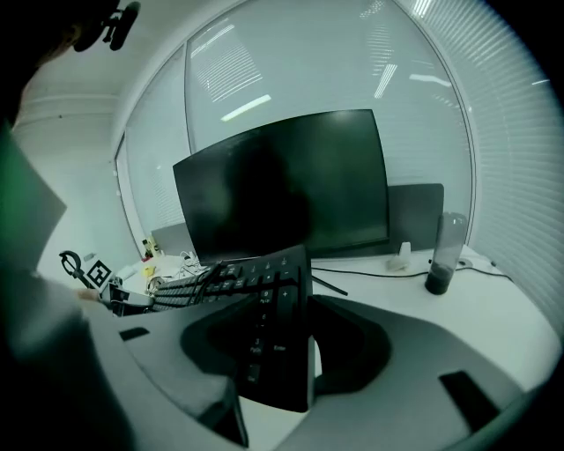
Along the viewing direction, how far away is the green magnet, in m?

not in this picture

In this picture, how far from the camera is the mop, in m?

no mop in view

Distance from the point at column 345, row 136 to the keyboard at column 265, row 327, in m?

0.382

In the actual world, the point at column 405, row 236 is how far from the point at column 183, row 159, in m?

0.764

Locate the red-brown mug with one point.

can't see any red-brown mug

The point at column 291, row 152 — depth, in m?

0.296

